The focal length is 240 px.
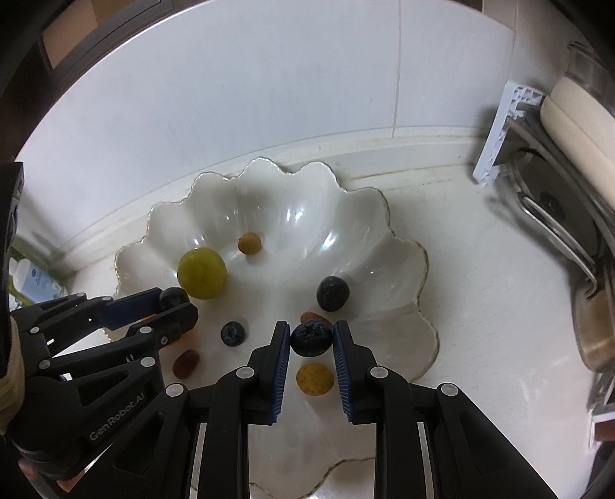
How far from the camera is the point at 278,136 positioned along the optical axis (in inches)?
9.11

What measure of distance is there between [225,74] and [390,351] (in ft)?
0.875

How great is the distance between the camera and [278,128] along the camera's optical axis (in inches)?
8.75

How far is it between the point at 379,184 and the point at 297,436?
0.941ft

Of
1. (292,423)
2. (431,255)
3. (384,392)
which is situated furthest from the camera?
(431,255)

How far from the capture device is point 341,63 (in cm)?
16.5

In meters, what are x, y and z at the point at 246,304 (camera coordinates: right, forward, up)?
(-0.060, 0.214, -0.038)

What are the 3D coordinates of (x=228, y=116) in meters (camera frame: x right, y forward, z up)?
(-0.084, 0.195, 0.149)

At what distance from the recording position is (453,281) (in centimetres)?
20.8

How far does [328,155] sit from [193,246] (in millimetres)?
183

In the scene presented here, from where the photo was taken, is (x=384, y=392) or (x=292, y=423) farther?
(x=292, y=423)

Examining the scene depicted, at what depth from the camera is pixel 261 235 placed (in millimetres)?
238

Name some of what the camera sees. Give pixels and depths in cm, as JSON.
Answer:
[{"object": "table", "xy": [480, 268], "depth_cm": 21.0}]

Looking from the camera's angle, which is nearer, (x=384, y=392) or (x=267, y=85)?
(x=384, y=392)

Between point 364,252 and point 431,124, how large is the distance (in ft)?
0.694

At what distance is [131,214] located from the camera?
0.824 ft

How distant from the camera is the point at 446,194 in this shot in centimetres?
26.2

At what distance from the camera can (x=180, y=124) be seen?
184 mm
